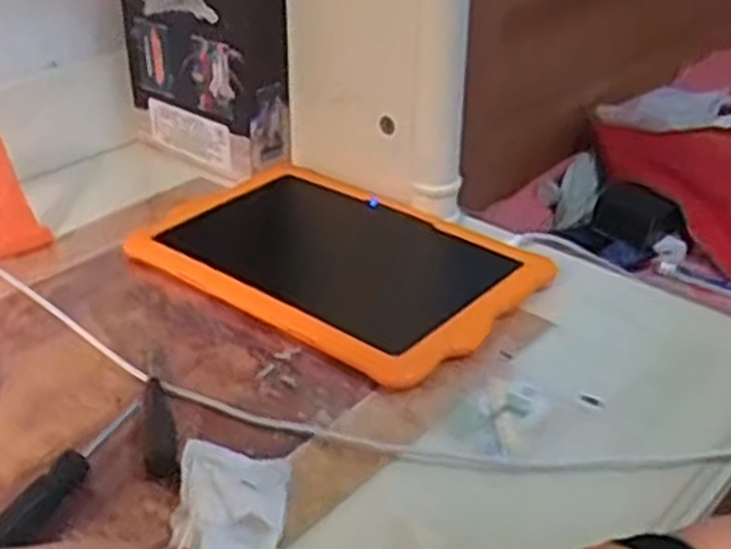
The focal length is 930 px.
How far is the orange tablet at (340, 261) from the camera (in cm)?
65.8
